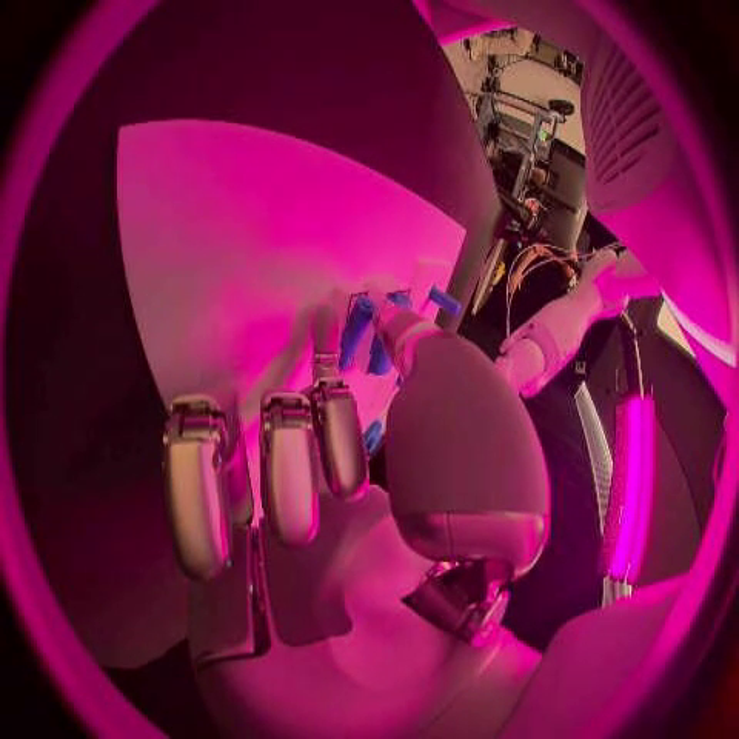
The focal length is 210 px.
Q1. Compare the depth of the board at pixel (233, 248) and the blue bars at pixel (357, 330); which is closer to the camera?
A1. Going with the board.

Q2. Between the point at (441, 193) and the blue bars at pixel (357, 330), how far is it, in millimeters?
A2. Close to 156 millimetres.

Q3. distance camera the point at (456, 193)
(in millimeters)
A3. I'd say 205 millimetres.

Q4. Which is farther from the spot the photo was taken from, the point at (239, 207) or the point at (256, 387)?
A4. The point at (256, 387).

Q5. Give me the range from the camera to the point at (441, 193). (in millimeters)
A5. The point at (441, 193) sits about 179 millimetres away.

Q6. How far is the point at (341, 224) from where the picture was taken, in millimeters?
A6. Somewhere near 110 millimetres.

